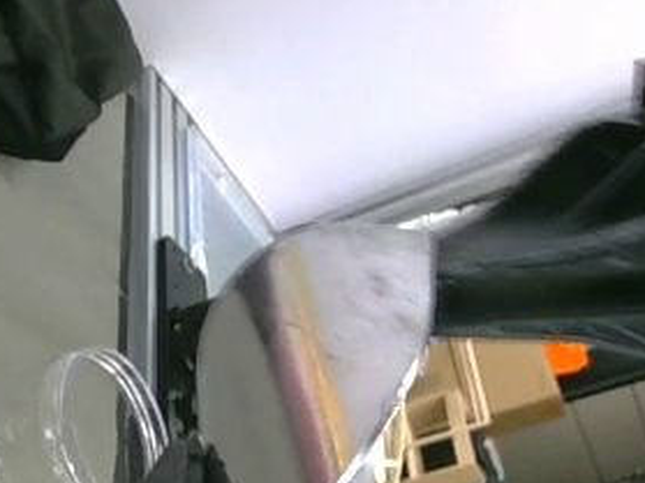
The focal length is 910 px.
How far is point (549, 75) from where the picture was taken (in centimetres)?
97.2

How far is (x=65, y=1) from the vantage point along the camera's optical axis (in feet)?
2.17

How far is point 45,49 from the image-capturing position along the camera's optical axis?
1.830 feet

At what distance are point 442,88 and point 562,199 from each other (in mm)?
747

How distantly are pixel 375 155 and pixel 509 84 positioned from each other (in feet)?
0.52

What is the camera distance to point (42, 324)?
548 millimetres

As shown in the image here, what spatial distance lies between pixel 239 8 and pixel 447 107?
0.834ft

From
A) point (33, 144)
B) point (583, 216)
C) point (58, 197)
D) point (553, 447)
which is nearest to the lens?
point (583, 216)

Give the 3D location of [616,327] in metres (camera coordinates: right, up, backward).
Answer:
(0.069, -0.021, -0.218)

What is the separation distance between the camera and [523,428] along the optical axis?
4.13 meters

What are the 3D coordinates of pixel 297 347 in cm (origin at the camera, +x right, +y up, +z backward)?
(-0.4, -1.5, -12.8)

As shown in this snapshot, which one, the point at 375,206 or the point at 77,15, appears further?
the point at 375,206

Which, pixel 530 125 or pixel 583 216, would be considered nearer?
pixel 583 216

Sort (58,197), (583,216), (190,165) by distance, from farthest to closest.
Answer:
(190,165)
(58,197)
(583,216)

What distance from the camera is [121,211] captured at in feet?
2.36

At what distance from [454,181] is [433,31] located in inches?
7.51

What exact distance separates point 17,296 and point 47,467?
0.11m

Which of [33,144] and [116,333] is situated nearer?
[33,144]

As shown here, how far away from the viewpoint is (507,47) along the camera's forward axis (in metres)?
0.94

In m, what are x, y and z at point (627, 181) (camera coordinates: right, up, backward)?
(0.076, 0.014, -0.237)

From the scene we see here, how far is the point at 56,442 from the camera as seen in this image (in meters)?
0.51

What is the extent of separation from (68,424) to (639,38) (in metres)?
0.70

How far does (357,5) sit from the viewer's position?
0.88 metres
